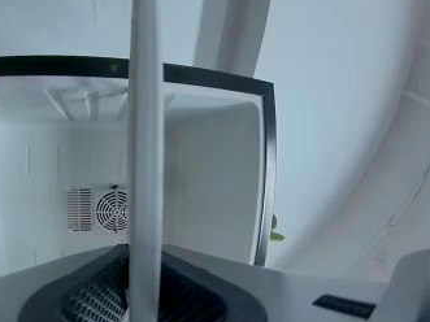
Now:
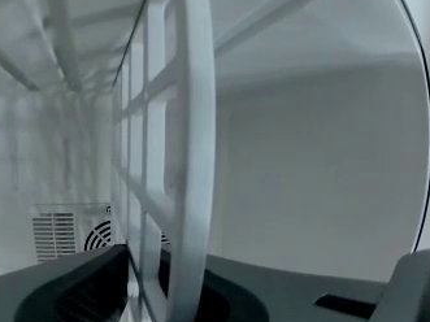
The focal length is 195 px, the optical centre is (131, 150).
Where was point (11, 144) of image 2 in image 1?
[56, 148]
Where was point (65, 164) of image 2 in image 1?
[87, 159]
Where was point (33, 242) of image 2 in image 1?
[66, 207]
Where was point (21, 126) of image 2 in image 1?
[62, 138]
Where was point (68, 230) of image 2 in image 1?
[87, 200]
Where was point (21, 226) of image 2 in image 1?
[59, 196]
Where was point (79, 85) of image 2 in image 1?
[97, 117]
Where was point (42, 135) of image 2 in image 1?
[74, 143]
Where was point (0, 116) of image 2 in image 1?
[50, 131]
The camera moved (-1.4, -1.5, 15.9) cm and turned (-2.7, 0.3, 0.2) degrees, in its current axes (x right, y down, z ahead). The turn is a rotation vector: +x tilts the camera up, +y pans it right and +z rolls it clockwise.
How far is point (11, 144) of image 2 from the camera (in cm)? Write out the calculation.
Match in image 1: (56, 148)
Lens distortion: too large to triangulate
Depth ≈ 18.6 cm
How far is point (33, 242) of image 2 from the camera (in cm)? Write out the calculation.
Match in image 1: (66, 207)
Lens distortion: too large to triangulate
Depth ≈ 19.7 cm
